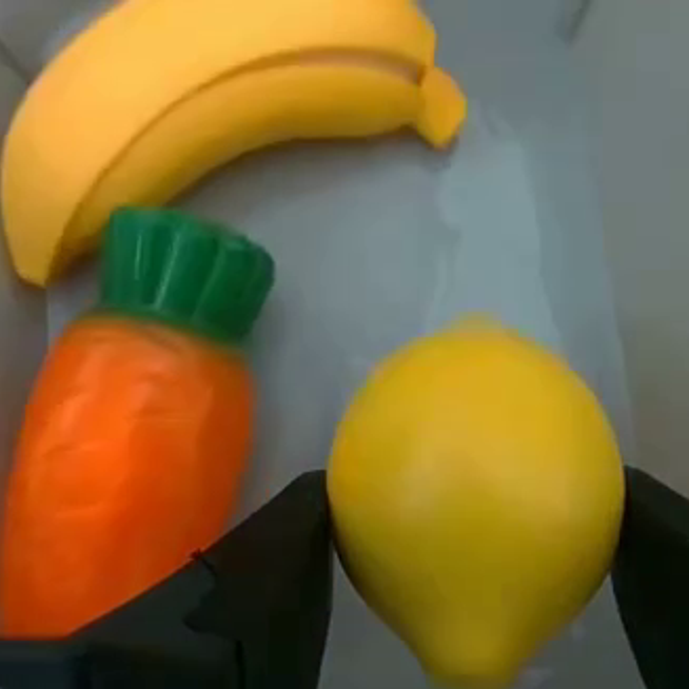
Prompt: Set the gripper width for the lemon located at (477, 500): how wide is it? I need it in millimetres.
Response: ~41 millimeters

Prompt: What's the depth to the carrot located at (127, 464)? I need it in millimetres.
Response: ~107 millimeters

Prompt: I want to know how far the carrot located at (127, 464) is from the lemon located at (477, 500). I need it in millimetres.
Response: ~58 millimeters

